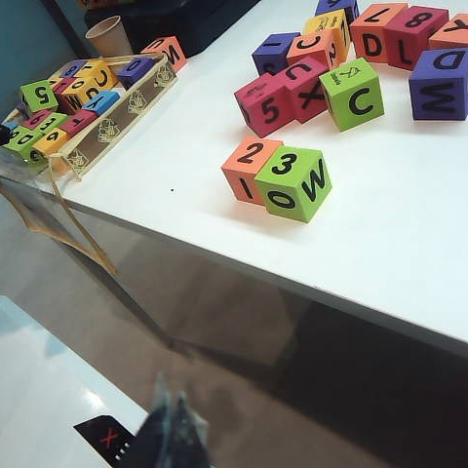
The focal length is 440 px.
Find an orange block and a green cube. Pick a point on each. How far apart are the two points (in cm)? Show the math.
Orange block: pixel (241, 168), depth: about 45.7 cm
Green cube: pixel (354, 97), depth: about 48.0 cm
Offset in the image plane: about 14.6 cm
Depth offset = 48.0 - 45.7 = 2.3 cm
Distance = sqrt(offset in the image plane^2 + depth offset^2) = sqrt(14.6^2 + 2.3^2) = 14.8 cm
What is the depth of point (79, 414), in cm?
39.7
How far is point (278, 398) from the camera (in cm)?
112.1
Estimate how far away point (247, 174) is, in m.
0.45
